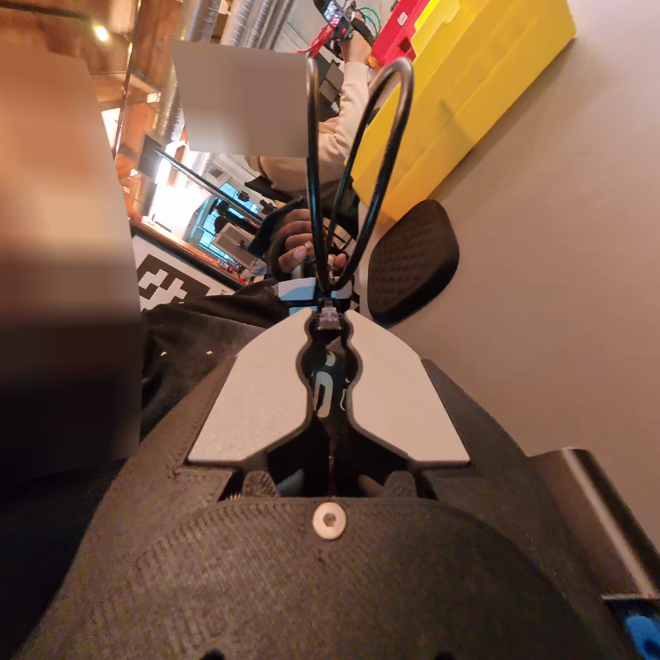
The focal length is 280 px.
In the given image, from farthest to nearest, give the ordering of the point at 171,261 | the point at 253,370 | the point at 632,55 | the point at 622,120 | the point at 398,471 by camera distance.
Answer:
the point at 171,261 > the point at 632,55 > the point at 622,120 > the point at 253,370 > the point at 398,471

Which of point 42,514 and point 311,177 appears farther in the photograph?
point 42,514

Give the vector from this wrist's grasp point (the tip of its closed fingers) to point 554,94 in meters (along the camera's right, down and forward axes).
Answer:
(0.236, -0.239, 0.146)

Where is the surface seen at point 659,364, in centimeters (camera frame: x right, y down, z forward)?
(15.7, 1.6, 13.2)

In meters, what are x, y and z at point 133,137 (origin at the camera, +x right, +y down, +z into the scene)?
(-2.995, -2.937, 4.221)

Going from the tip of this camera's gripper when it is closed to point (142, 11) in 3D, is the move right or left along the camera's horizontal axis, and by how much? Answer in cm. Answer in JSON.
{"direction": "left", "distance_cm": 234.5}

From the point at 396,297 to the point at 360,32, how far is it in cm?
93.2

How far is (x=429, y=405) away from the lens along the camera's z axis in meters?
0.078

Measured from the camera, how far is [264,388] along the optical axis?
0.271ft

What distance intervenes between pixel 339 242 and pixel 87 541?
1.555 meters

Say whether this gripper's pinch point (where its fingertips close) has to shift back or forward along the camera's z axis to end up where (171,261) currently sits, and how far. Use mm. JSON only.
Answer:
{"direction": "forward", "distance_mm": 506}

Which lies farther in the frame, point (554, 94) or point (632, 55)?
point (554, 94)

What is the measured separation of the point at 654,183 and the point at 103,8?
5.342 metres

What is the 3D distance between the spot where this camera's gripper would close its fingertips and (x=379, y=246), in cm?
31.0

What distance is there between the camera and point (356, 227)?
3.828ft

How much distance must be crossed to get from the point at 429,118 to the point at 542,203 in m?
0.197

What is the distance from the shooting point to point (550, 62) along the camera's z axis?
12.67 inches

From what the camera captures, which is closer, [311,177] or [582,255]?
[311,177]

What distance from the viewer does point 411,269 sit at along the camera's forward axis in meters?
0.315

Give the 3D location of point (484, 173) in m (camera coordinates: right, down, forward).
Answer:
(0.181, -0.183, 0.325)

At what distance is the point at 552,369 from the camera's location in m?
0.168

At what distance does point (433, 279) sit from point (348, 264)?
0.167 m

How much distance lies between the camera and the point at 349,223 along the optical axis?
1157 mm

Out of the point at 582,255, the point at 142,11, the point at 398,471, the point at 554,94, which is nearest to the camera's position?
the point at 398,471

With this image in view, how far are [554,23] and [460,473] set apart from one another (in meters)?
0.481

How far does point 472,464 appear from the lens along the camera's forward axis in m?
0.064

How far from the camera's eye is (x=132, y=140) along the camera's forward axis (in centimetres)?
423.4
